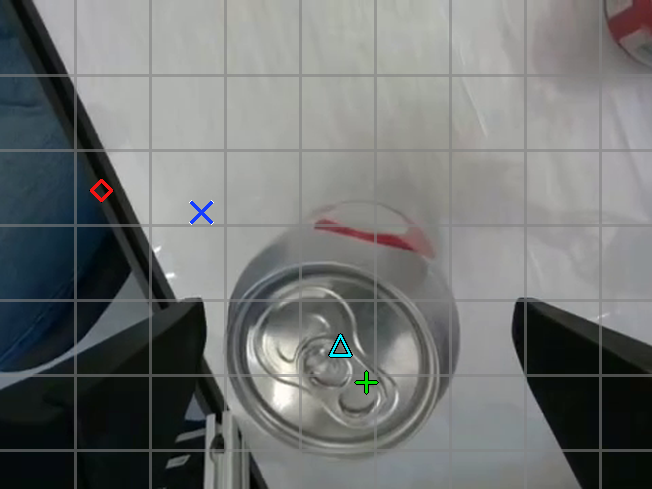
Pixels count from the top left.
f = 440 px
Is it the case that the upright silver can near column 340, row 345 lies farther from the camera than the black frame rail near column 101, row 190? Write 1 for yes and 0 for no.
0
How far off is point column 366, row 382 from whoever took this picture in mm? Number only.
111
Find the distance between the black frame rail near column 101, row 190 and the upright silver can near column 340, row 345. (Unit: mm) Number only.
206
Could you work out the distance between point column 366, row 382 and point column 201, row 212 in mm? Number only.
164
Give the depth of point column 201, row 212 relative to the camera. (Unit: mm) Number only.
245
